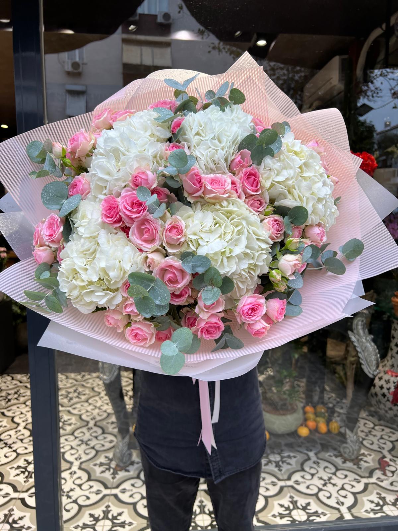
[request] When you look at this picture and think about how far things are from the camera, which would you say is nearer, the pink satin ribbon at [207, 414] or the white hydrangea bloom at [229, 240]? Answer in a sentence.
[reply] From the camera's viewpoint, the closer of the pink satin ribbon at [207, 414] and the white hydrangea bloom at [229, 240] is the white hydrangea bloom.
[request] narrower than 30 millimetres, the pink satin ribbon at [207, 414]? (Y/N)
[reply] N
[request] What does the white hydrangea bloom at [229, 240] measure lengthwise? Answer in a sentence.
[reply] The estimate for the length of the white hydrangea bloom at [229, 240] is 181 millimetres.
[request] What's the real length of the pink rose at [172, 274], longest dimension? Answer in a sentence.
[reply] At its longest, the pink rose at [172, 274] measures roughly 64 millimetres.
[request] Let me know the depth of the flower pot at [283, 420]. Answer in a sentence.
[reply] The camera is separated from the flower pot at [283, 420] by 2115 millimetres.
